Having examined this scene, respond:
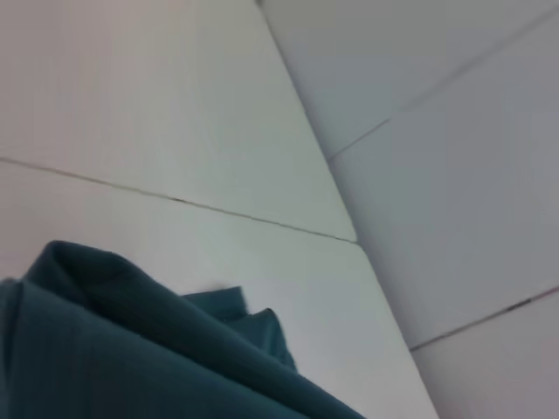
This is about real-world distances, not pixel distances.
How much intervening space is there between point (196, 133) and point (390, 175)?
0.428m

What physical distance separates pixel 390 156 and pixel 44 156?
2.164 ft

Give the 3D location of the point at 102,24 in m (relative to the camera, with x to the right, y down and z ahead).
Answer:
(-0.198, -0.218, 0.619)

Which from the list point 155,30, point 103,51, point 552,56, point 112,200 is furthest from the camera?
point 552,56

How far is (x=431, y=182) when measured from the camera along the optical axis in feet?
3.018

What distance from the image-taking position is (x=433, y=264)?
90.5 centimetres

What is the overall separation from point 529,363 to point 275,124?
547mm

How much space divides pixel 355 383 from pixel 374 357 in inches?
3.70

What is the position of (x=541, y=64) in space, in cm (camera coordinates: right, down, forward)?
(42.1, -23.5, 84.4)

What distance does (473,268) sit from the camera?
0.869m

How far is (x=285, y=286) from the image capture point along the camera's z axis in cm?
65.8

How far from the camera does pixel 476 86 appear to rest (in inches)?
35.24

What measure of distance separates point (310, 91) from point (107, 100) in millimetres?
582

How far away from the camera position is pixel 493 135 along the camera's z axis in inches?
34.37

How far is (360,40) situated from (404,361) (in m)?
0.592

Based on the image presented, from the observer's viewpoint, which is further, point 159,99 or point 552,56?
point 552,56

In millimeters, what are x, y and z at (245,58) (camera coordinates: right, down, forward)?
(-50, -272, 939)

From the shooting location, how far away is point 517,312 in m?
0.830

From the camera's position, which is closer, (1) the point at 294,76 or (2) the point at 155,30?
(2) the point at 155,30

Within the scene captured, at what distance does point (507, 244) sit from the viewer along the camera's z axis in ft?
2.775

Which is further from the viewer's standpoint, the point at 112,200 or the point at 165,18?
the point at 165,18

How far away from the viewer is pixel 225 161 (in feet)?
2.273

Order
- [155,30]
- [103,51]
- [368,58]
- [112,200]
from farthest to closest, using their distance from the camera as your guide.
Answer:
[368,58], [155,30], [103,51], [112,200]
